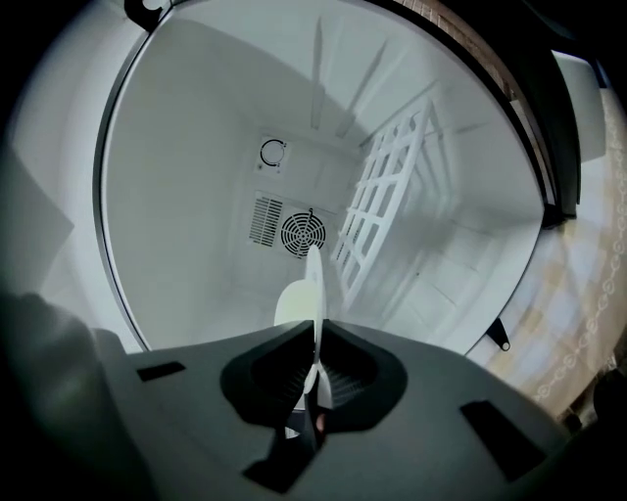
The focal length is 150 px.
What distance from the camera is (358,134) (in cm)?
16.8

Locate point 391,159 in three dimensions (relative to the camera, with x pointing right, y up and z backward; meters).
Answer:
(0.065, 0.077, -0.108)

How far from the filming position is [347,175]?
0.765 ft

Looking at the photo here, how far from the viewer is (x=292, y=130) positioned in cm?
19.9

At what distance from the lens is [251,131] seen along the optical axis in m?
0.196

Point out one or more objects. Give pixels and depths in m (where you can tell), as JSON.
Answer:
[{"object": "white wire shelf", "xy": [392, 187]}, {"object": "fan vent", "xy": [295, 234], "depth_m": 0.259}]

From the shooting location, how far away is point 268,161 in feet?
0.720

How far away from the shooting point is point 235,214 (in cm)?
24.7

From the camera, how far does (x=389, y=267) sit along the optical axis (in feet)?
0.978

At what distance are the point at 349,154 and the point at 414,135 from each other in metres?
0.161

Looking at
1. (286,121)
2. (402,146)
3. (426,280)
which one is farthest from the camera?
(426,280)

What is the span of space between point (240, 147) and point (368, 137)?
20.1cm

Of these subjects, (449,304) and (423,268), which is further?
(423,268)

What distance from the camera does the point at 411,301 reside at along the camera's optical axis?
0.271 meters

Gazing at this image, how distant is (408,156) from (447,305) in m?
0.246

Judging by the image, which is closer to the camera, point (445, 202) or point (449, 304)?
point (449, 304)

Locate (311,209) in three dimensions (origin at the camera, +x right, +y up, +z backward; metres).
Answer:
(-0.007, 0.068, -0.250)

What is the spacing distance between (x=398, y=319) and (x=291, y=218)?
0.313m
